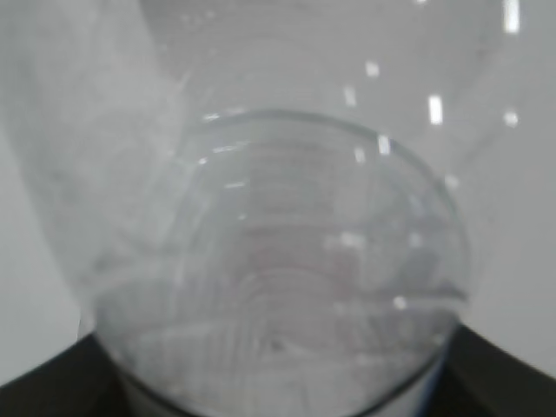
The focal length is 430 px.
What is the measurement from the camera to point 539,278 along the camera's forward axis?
322 mm

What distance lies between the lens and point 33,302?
42.7 centimetres

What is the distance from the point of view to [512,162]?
34.0cm

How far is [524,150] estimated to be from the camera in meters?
0.341

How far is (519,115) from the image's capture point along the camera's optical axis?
1.146 ft

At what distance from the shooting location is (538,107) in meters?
0.349

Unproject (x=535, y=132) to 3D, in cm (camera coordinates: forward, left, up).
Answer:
(34.4, -20.4, 4.8)

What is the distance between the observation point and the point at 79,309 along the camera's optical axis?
49.3cm

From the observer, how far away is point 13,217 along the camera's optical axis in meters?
0.433

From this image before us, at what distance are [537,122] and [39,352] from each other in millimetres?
493

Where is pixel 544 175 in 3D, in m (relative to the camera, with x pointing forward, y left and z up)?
(0.334, -0.205, 0.014)

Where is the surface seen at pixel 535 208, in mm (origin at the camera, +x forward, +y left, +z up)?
(330, -196, -12)

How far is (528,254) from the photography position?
12.79 inches
